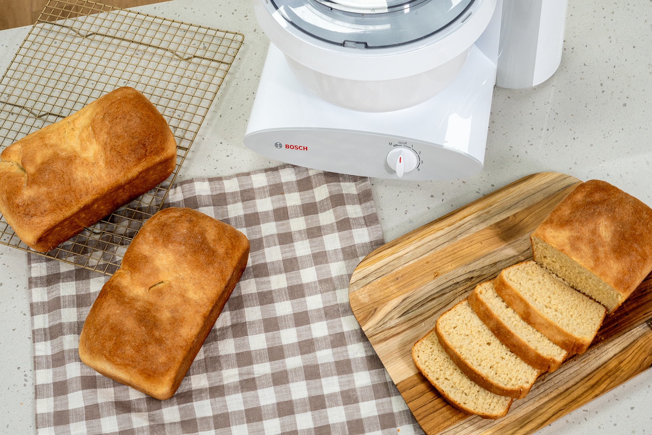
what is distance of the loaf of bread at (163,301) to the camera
About 77.1cm
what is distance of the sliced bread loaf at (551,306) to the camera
About 78.9cm
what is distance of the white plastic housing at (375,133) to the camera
About 76.2cm
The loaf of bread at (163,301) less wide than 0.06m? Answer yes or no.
No
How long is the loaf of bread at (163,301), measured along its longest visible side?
About 20.3cm
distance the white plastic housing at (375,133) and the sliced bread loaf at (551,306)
About 26.9cm
